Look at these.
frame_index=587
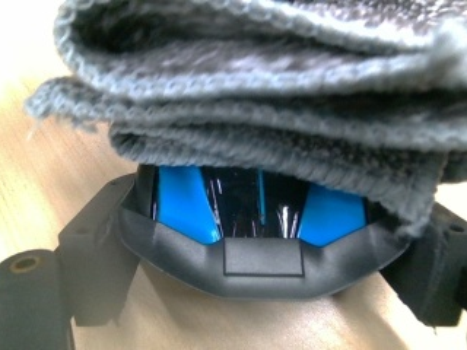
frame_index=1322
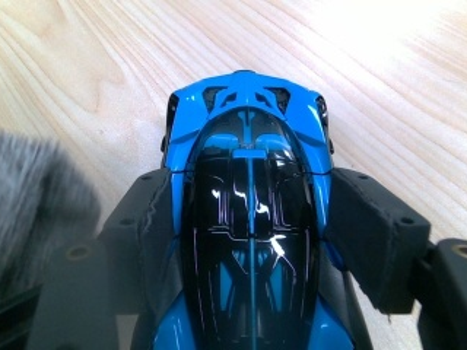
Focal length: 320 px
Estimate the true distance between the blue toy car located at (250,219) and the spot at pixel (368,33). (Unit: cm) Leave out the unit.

16.8

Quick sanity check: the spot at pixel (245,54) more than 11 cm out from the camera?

Yes.

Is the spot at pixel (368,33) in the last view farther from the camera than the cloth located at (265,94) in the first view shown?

Yes.

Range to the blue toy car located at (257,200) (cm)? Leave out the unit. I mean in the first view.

7.1

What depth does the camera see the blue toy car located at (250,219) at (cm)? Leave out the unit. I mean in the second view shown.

8.2

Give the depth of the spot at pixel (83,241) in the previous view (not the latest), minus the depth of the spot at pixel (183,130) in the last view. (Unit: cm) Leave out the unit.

-5.0

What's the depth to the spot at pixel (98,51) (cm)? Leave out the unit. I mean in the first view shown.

6.3

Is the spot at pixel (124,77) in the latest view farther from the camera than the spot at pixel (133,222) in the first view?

Yes.

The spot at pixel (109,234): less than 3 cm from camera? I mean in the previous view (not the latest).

No.

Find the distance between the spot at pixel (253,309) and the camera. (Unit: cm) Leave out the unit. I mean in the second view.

7.4

